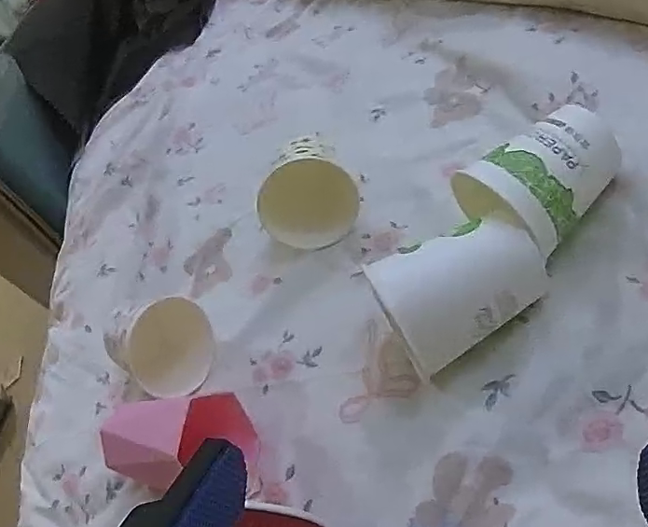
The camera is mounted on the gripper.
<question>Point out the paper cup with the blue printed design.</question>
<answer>The printed design on the paper cup at the upper right is green, not blue.</answer>
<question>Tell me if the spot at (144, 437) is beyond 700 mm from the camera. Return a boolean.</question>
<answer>False</answer>
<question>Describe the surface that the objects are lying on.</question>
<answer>They are lying on a pale fabric sheet printed with flowers and leaves.</answer>
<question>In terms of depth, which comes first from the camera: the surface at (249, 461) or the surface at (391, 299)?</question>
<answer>The surface at (391, 299)</answer>
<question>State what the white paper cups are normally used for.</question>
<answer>Holding drinks</answer>
